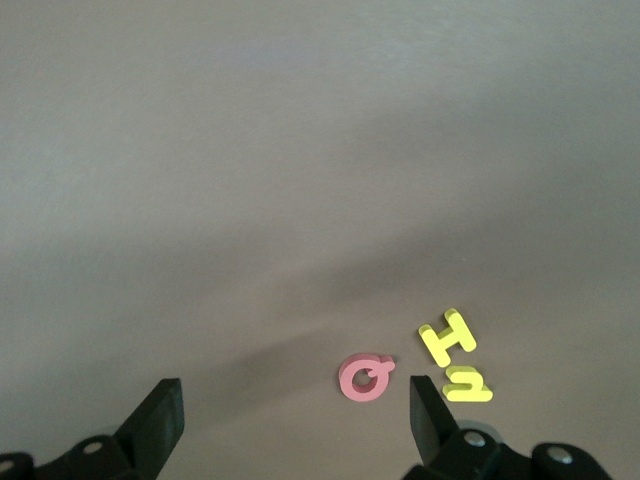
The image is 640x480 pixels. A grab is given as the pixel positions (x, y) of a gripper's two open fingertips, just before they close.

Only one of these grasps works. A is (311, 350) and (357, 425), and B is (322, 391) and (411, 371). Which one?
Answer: B

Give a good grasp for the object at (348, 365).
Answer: [[325, 389], [409, 358]]

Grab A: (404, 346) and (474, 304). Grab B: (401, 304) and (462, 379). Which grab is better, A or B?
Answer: A

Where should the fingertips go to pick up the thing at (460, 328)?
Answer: [[412, 356], [478, 316]]

